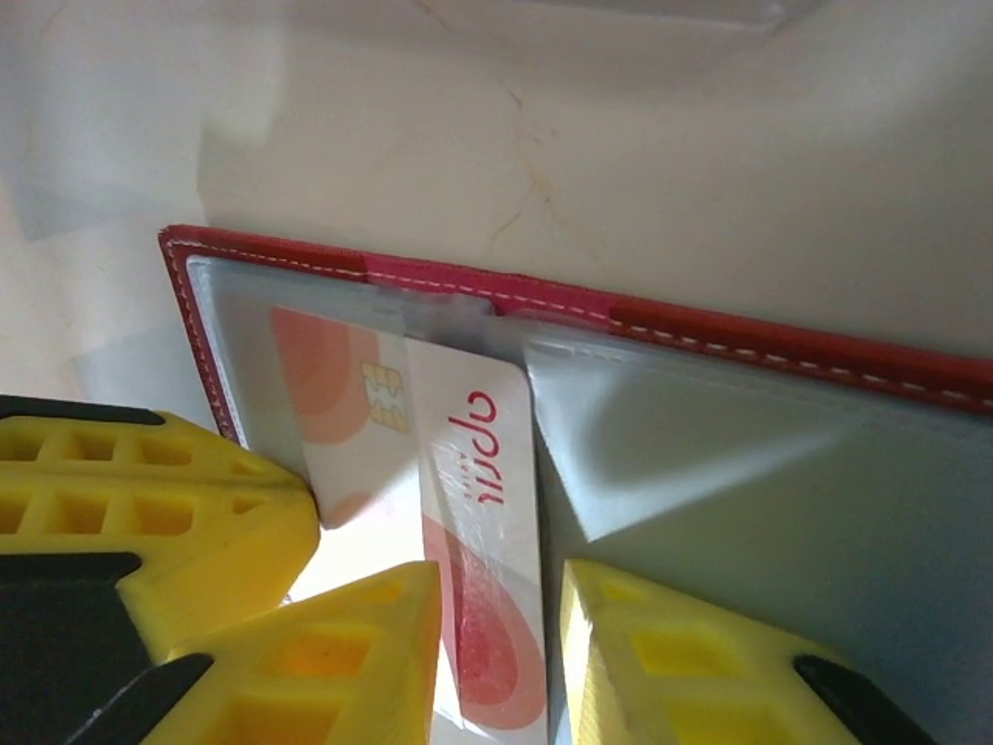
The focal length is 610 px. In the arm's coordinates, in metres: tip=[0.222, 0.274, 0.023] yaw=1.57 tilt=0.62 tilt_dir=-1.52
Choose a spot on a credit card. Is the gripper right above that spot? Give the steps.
Credit card: at (466, 450)
Where the gripper would land: (516, 574)
Offset right in the image ≈ -0.011 m
Offset up in the image ≈ 0.019 m
Image right, in the arm's axes = (cos(yaw), sin(yaw)) = (cos(1.57), sin(1.57)) = (0.001, 1.000)
Image up, in the arm's axes = (-sin(yaw), cos(yaw)) = (-1.000, 0.001)
Move = offset right · image right + offset up · image up = -0.011 · (0.001, 1.000) + 0.019 · (-1.000, 0.001) = (-0.019, -0.011) m
Target = tip + move = (0.222, 0.274) + (-0.019, -0.011) = (0.203, 0.263) m
Length of the move = √((-0.019)² + (-0.011)²) = 0.022 m
Lined up (within 0.02 m)? 0.022 ≥ 0.02, so no
